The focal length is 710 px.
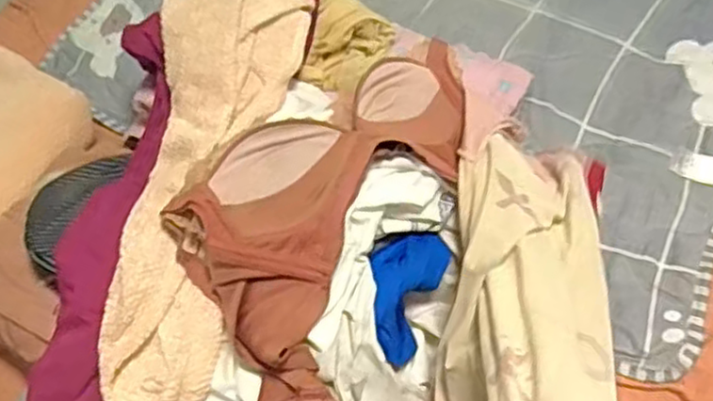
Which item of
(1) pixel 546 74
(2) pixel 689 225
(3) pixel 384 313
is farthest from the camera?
(1) pixel 546 74

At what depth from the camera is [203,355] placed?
0.640 m

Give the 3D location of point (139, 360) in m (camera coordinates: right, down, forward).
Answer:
(-0.197, 0.146, 0.652)

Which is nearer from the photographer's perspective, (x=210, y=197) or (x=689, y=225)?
(x=210, y=197)

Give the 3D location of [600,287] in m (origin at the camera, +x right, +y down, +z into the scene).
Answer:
(0.234, 0.084, 0.676)

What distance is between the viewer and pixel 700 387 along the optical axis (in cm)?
76.1

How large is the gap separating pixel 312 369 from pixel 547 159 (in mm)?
411

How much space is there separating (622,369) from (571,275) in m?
0.192

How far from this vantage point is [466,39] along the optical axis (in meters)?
1.085

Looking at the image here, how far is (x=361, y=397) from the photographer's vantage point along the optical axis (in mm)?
654

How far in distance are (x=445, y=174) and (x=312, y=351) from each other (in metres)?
0.226

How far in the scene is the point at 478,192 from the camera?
0.687 meters

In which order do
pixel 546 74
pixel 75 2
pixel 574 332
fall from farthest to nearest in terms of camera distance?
pixel 75 2
pixel 546 74
pixel 574 332

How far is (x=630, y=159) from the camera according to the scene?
934mm

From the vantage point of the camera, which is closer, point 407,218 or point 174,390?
point 174,390

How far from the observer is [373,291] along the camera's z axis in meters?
0.658

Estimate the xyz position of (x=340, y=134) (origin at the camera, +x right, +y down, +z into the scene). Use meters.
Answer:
(-0.015, -0.063, 0.682)

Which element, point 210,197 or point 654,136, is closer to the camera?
point 210,197

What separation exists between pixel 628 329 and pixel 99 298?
1.857 ft

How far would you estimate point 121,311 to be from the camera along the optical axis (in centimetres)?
65.4

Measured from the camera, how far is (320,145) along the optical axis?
68.1 cm

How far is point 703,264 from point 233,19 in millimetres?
616

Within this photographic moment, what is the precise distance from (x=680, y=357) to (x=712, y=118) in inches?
14.17
